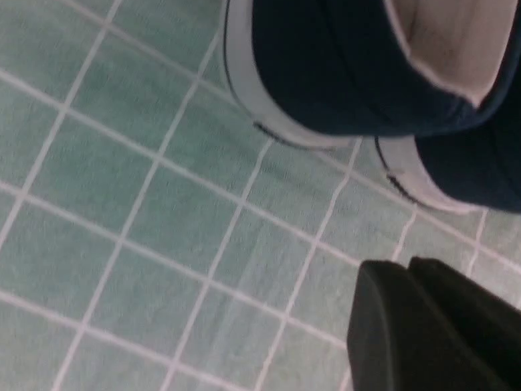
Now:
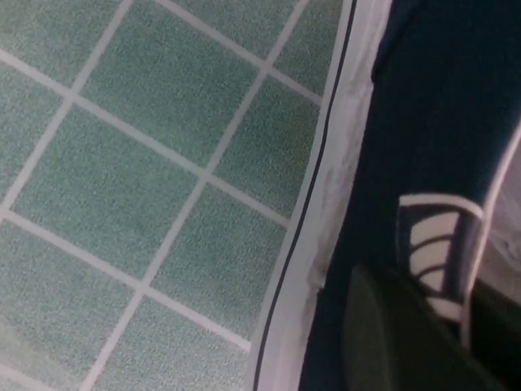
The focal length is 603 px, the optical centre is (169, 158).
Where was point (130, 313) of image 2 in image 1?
out of view
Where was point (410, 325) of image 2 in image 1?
on the gripper
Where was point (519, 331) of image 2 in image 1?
on the gripper
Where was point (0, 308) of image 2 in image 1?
out of view
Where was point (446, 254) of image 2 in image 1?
moved
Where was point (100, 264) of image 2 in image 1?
out of view
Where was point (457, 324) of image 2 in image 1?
on the gripper
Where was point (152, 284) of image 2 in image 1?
out of view
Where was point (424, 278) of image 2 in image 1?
on the gripper
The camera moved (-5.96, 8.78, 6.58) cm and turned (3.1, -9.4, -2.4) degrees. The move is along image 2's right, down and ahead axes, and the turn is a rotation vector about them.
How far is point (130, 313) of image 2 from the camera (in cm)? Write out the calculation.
Match in image 1: out of view, so can't triangulate
Estimated depth ≈ 19.4 cm
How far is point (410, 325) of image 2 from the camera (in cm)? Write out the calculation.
Match in image 1: it moves with the camera, so can't triangulate
Estimated depth ≈ 9.3 cm
